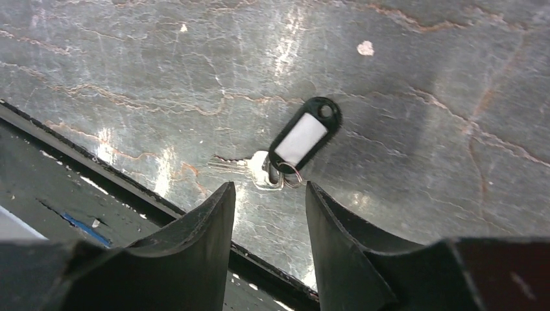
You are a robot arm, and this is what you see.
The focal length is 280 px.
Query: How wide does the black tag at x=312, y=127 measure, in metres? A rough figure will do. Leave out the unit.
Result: 0.02
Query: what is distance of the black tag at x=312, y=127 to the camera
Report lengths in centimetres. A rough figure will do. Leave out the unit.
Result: 14
